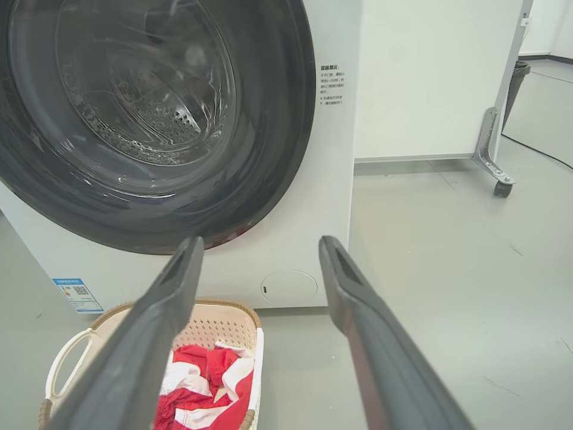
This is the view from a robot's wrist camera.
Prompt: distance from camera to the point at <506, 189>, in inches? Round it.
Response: 38 in

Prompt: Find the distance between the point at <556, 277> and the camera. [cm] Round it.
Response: 67 cm

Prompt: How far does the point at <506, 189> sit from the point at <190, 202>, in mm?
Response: 1005 mm

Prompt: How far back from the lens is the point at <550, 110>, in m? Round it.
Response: 1.63 m

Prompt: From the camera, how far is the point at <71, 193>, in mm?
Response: 444 mm

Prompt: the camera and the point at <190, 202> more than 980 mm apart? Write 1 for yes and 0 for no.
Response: 0

